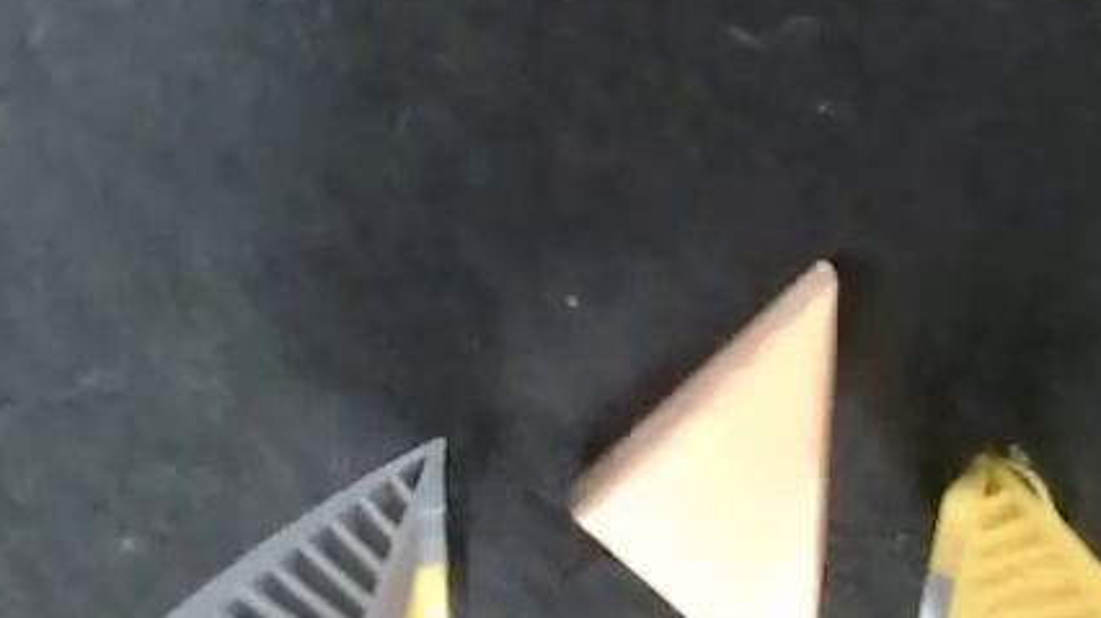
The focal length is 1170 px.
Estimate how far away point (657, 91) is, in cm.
11.6
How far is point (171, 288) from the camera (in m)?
0.129
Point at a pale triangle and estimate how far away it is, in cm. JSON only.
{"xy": [727, 495], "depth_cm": 12.1}
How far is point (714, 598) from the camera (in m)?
0.126
